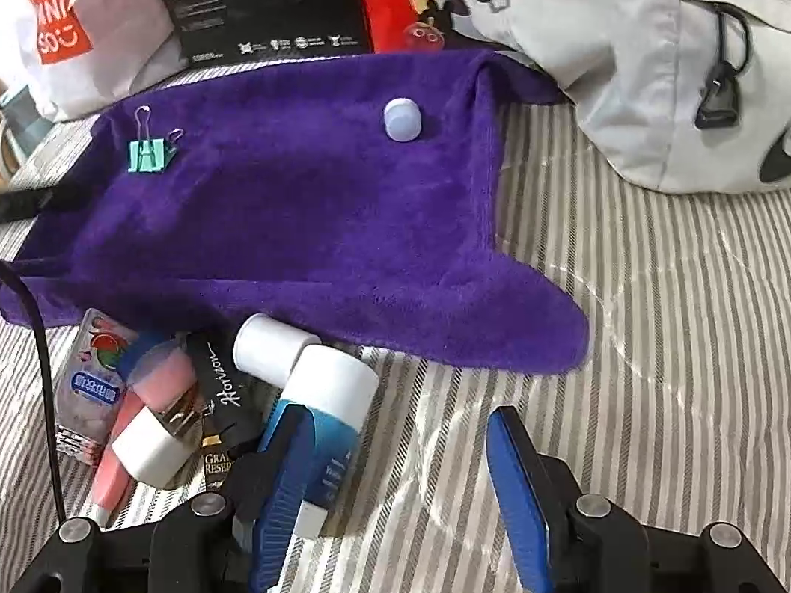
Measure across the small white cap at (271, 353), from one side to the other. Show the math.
True size ≈ 2.7 cm
Opposite edges: (261, 379), (284, 324)
Apparent size = √((284 − 261)² + (379 − 324)²) = 60 px
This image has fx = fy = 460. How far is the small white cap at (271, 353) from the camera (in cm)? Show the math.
Distance = focal length × true size ÷ apparent size = 460 × 2.7 ÷ 60 = 20.7 cm
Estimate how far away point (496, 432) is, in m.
0.111
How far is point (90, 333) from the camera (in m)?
0.207
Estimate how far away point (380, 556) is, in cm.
16.6
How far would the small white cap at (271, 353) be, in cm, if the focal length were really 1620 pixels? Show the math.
Distance = focal length × true size ÷ apparent size = 1620 × 2.7 ÷ 60 = 72.9 cm
